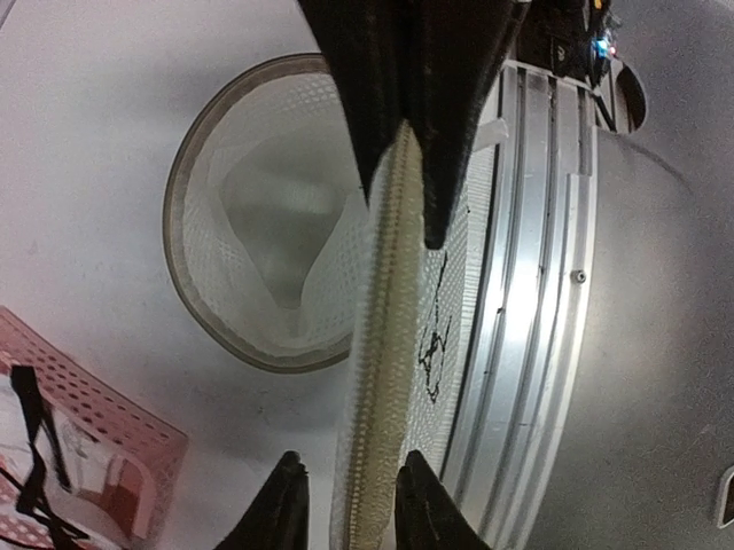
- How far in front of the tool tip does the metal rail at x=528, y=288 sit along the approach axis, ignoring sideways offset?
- 7.2 in
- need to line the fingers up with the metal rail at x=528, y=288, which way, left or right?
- Right
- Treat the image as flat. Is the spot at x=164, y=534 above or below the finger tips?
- Below
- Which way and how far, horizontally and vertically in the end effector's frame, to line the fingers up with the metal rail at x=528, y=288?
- 5.1 in to the right, 1.8 in down
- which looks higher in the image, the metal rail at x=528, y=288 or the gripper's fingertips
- The metal rail at x=528, y=288
